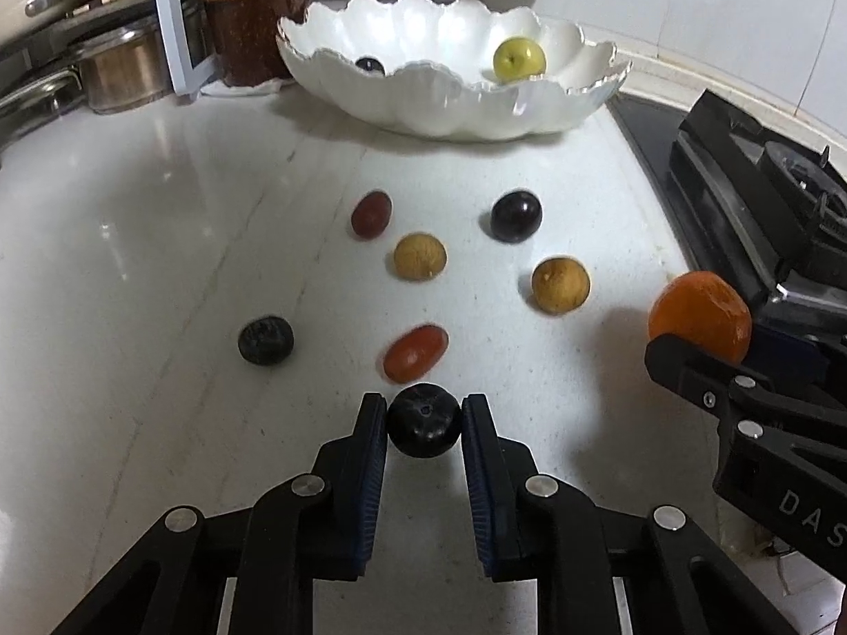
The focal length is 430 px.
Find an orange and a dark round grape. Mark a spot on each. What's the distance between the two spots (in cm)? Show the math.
Orange: pixel (698, 307), depth ~ 13.3 cm
Dark round grape: pixel (422, 416), depth ~ 11.7 cm
Gap across the image ~ 10.6 cm
Depth gap = 13.3 - 11.7 = 1.6 cm
Total distance = sqrt(gap across the image**2 + depth gap**2) = sqrt(10.6**2 + 1.6**2) = 10.7 cm
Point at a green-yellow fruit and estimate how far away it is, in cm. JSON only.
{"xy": [518, 58], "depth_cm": 31.8}
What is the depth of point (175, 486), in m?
0.126
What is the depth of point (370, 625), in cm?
10.2
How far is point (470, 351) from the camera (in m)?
0.173
